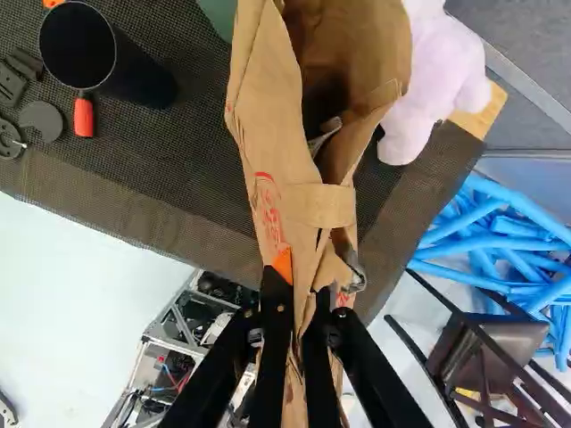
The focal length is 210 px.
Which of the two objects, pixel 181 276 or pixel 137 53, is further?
pixel 181 276

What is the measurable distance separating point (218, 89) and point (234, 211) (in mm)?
227

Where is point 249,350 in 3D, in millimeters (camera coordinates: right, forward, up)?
(-26, 122, -74)

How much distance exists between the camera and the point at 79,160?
0.40m

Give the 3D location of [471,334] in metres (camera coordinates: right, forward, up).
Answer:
(0.709, 0.841, -0.449)

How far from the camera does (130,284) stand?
46.89 inches

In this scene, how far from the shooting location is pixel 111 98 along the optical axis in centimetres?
37.2

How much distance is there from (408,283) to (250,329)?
138.8cm

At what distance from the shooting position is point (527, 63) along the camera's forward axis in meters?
0.35

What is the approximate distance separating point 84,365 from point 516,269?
2736 mm

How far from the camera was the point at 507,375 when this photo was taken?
928 millimetres

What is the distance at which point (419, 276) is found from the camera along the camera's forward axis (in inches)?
45.33

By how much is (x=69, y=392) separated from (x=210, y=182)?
213.3cm

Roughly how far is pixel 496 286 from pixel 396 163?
3.889 feet

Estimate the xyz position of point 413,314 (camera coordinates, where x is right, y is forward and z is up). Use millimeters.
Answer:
(751, 1343, -579)

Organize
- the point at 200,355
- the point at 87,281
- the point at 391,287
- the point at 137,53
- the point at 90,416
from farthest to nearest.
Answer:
1. the point at 90,416
2. the point at 87,281
3. the point at 200,355
4. the point at 391,287
5. the point at 137,53

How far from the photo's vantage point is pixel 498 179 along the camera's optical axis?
92.8 cm

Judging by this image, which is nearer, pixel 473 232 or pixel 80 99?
pixel 80 99

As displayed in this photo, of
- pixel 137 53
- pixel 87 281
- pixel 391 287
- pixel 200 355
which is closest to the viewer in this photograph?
pixel 137 53

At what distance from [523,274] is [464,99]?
135.7 cm

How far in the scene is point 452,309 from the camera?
0.93m

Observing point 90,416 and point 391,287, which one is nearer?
point 391,287

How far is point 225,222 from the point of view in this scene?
451 mm
